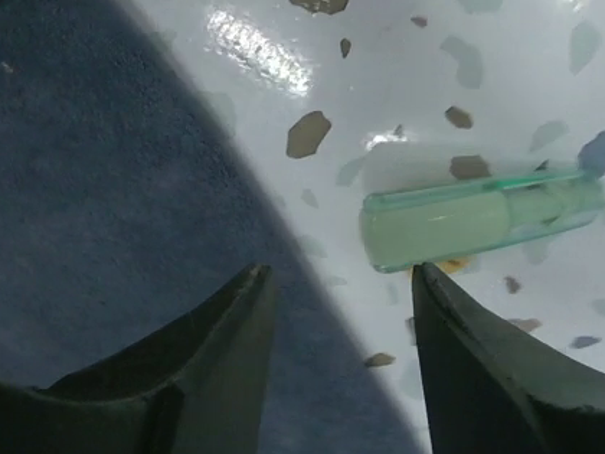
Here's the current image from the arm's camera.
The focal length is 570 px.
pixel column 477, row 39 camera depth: 176 mm
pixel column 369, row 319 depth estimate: 239 mm
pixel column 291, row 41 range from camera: 186 mm
